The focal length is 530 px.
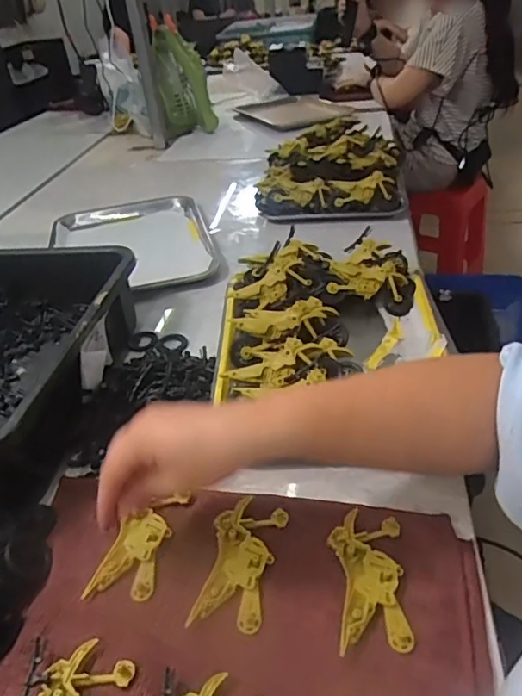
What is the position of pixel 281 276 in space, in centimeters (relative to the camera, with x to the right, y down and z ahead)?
(2.6, -9.0, 66.2)

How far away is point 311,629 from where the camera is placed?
14.06 inches

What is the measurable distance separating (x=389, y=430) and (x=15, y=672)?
11.76 inches

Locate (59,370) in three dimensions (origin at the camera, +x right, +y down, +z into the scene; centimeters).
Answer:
(-19.7, 2.2, 51.3)

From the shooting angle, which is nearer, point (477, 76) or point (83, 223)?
point (83, 223)

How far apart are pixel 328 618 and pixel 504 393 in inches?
7.73

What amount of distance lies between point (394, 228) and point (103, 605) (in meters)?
0.735

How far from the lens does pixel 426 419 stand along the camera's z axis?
367 mm

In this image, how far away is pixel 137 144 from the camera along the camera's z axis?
1.493m

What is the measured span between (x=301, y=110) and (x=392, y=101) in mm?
300

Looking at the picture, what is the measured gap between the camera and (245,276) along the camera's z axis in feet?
2.298

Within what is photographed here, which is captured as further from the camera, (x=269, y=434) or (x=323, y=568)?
(x=323, y=568)

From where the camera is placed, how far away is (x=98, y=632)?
36.5 centimetres

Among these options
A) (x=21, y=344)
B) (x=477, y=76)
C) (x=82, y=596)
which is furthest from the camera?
(x=477, y=76)

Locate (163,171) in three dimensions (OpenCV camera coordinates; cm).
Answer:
(-24.9, -44.8, 133.6)

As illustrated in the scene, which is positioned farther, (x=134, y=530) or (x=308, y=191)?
(x=308, y=191)

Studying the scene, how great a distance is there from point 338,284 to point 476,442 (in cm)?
33.2

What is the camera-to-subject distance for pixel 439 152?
171.8cm

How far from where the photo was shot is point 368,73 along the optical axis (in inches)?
66.54

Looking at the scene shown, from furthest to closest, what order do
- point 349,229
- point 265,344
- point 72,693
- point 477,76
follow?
1. point 477,76
2. point 349,229
3. point 265,344
4. point 72,693

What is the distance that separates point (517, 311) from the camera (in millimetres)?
1786

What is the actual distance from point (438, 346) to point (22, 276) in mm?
554

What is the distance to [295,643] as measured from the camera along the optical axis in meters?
0.351
